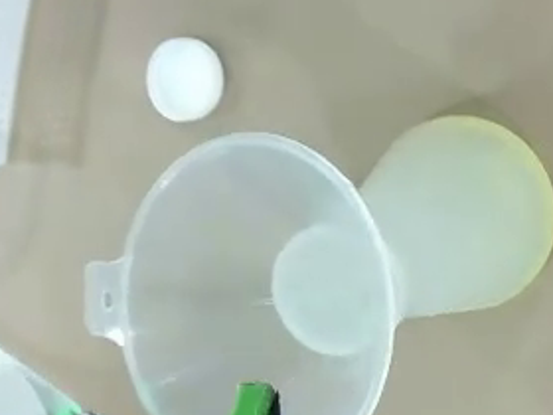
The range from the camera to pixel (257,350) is 242 millimetres.
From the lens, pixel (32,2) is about 535 millimetres away.
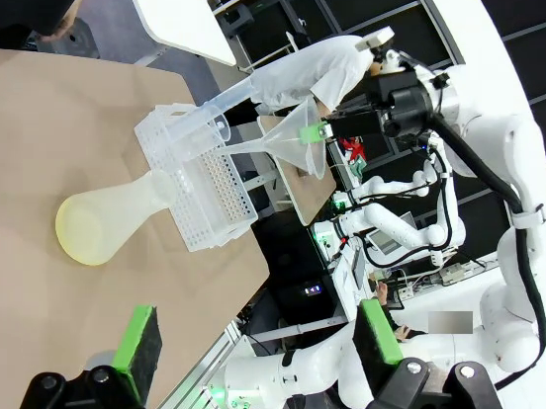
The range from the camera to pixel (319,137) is 446 millimetres.
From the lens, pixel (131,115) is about 651 millimetres away.
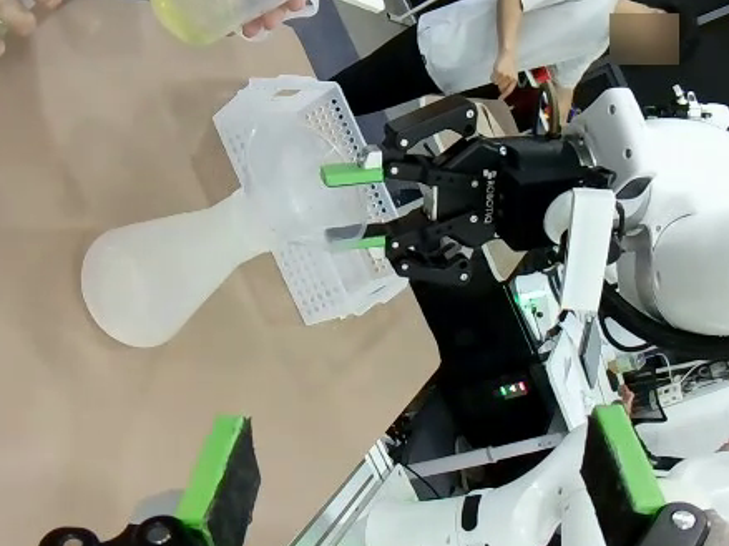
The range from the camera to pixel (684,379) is 4437 millimetres.
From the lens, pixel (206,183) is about 627 millimetres away.
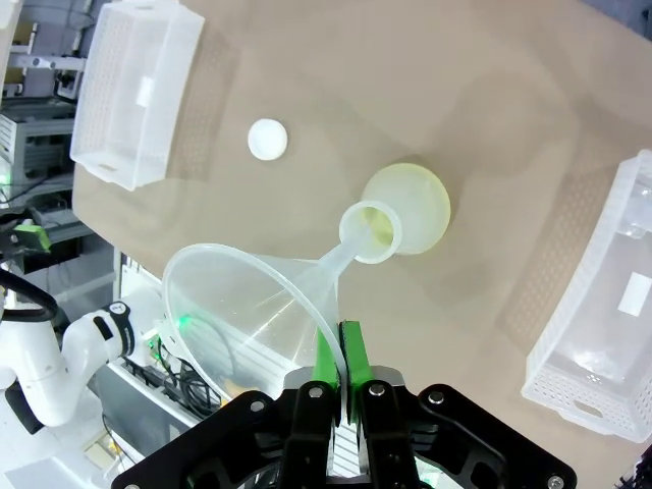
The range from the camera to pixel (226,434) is 87 millimetres.
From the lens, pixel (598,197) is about 336 millimetres away.
